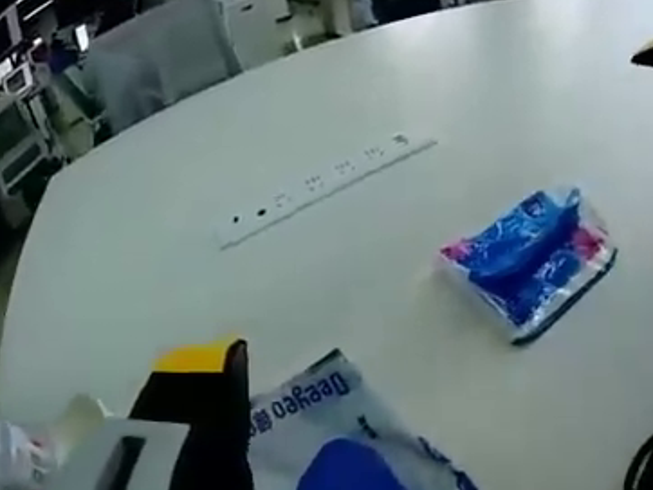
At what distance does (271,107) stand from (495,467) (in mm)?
638

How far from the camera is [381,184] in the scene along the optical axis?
420 mm

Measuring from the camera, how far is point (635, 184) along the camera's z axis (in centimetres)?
30.3

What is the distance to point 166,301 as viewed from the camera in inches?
15.12

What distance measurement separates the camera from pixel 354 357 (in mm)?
284

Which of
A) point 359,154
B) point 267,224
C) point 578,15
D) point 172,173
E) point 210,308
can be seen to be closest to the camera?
point 210,308

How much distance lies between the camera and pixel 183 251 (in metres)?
0.433

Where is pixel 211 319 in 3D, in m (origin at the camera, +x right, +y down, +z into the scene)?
(-0.112, 0.072, 0.351)

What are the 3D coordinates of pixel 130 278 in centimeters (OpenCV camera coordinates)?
(-24.6, 4.9, 42.8)

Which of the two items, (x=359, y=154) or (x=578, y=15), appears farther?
(x=578, y=15)

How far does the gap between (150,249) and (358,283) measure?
0.285 meters

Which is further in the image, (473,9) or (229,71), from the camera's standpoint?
(229,71)

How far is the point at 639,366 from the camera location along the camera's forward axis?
195 mm

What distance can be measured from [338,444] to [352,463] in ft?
0.056

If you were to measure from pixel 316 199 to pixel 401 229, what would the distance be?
11.5 cm

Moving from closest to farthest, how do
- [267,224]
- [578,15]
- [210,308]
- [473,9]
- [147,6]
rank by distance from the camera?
[210,308] < [267,224] < [578,15] < [473,9] < [147,6]

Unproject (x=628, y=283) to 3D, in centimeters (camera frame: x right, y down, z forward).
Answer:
(23.9, 4.2, 24.0)

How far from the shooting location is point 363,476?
0.694 ft

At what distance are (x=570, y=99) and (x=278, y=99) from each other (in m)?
0.512

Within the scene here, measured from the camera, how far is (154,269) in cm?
42.7

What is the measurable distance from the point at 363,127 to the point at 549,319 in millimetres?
375

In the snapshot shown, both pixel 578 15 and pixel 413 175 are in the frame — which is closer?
pixel 413 175

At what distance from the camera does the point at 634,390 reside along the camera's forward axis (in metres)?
0.186
